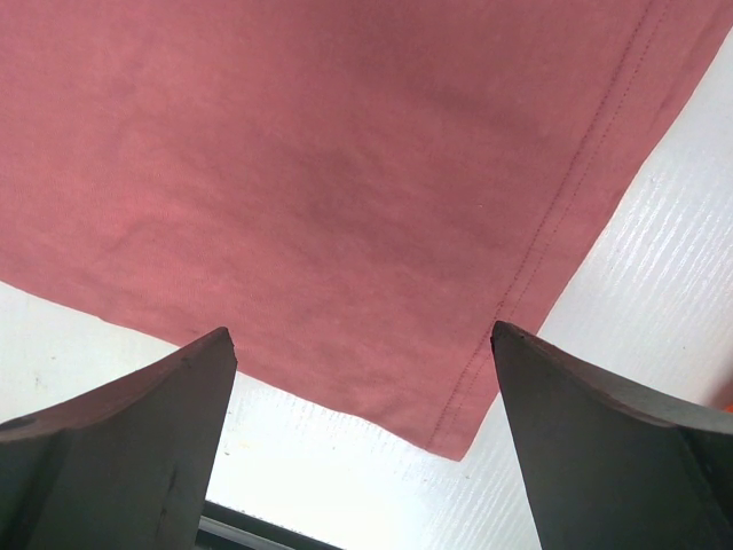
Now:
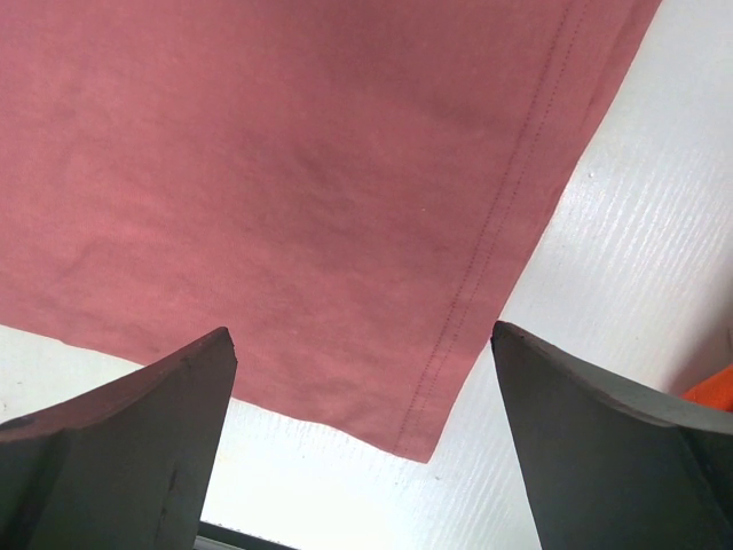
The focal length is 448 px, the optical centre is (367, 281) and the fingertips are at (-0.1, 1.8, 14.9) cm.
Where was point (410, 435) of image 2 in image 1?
[446, 432]
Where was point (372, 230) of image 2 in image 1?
[426, 224]
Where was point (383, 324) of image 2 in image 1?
[427, 319]
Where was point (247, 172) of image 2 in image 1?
[304, 157]
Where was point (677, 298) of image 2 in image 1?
[729, 309]
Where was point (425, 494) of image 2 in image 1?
[453, 492]
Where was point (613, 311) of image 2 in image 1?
[662, 318]
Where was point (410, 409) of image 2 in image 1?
[447, 406]
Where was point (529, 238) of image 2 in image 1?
[585, 240]
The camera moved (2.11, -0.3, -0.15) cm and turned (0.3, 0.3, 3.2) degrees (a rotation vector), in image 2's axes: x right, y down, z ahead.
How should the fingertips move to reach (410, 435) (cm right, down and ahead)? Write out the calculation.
Same point in image 1: (446, 432)
Lens distortion: small
Without the rotation = (446, 432) rotated by (-0.3, -0.3, -3.2) degrees = (452, 430)
Disparity in x = 452 − 410 = 42 px
Pixels from centre = 452 − 367 = 85 px
Depth = (focal length × move right − pixels from centre × move ahead) / disparity = (448 × 2.11 − 85 × (-0.15)) / 42 = (945.28 − (-12.75)) / 42 = 958.03 / 42 = 22.8 cm
Right of the camera = (x − centre x) × depth / focal length = (410 − 367) × 22.8 / 448 = 2.2 cm
Down from the camera = (y − centre y) × depth / focal length = (435 − 281) × 22.8 / 448 = 7.8 cm
From the fingertips = (right, down, depth) − fingertips = (2.2, 7.8, 22.8) − (-0.1, 1.8, 14.9) = (2.3, 6.0, 7.9) cm
Between the fingers? no
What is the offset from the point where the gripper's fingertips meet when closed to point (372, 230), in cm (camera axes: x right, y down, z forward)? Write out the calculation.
Same point in image 1: (426, 224)
Lens distortion: small
Without the rotation = (426, 224) rotated by (-0.3, -0.3, -3.2) degrees = (420, 223)
Disparity in x = 420 − 372 = 48 px
Pixels from centre = 420 − 367 = 53 px
Depth = (focal length × move right − pixels from centre × move ahead) / disparity = (448 × 2.11 − 53 × (-0.15)) / 48 = (945.28 − (-7.95)) / 48 = 953.23 / 48 = 19.9 cm
Right of the camera = (x − centre x) × depth / focal length = (372 − 367) × 19.9 / 448 = 0.2 cm
Down from the camera = (y − centre y) × depth / focal length = (230 − 281) × 19.9 / 448 = -2.3 cm
From the fingertips = (right, down, depth) − fingertips = (0.2, -2.3, 19.9) − (-0.1, 1.8, 14.9) = (0.3, -4.1, 5.0) cm
Between the fingers? no
